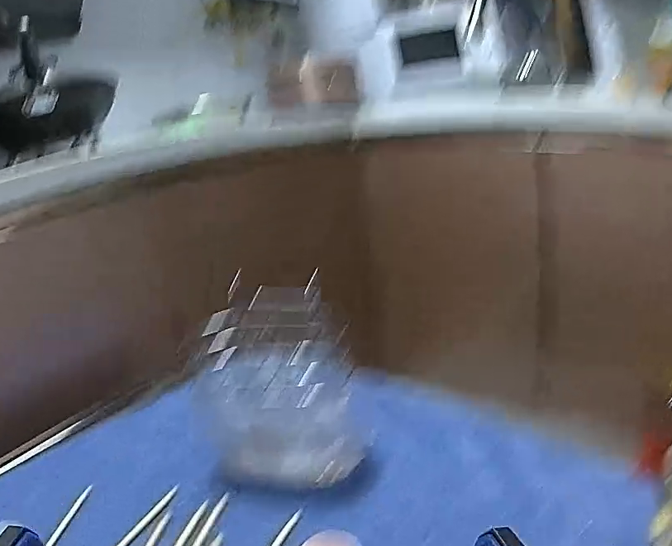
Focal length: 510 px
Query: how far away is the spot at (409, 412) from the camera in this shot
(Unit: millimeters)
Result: about 514 millimeters
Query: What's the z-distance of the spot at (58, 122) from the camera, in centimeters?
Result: about 81.0 centimeters
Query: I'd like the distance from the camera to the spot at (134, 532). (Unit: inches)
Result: about 14.4 inches
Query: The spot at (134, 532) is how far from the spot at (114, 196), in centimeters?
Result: about 49.6 centimeters
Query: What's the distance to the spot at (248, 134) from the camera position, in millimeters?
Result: about 892 millimeters
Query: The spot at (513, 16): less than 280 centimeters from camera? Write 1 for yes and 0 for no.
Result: 1
